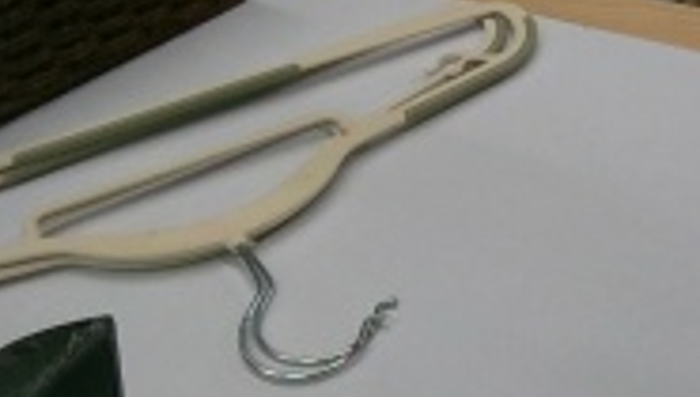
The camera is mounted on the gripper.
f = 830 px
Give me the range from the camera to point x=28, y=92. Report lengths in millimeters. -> 469
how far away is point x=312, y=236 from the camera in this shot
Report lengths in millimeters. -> 347
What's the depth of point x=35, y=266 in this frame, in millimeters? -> 350
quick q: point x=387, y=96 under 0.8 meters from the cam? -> yes
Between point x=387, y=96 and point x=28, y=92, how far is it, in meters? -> 0.196
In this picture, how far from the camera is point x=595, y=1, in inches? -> 21.4
